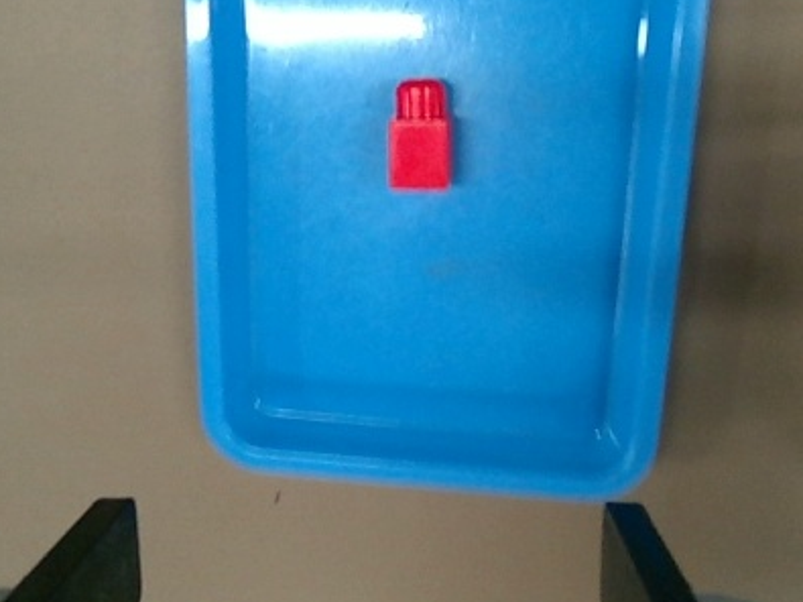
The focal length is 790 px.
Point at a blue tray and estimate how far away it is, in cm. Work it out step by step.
Location: (214, 161)
Edge pixels: (193, 182), (689, 188)
Span in pixels = sqrt((689 - 193)**2 + (188 - 182)**2) = 496 px
Actual span ~ 26.2 cm
Depth = focal length * actual span / span in pixels = 790 * 26.2 / 496 = 41.7 cm
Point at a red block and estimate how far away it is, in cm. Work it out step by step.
Location: (417, 137)
Edge pixels: (420, 80), (420, 190)
Span in pixels = 190 - 80 = 110 px
Actual span ~ 5.7 cm
Depth = focal length * actual span / span in pixels = 790 * 5.7 / 110 = 40.9 cm
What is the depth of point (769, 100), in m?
0.415
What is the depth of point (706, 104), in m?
0.419
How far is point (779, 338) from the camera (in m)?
0.446
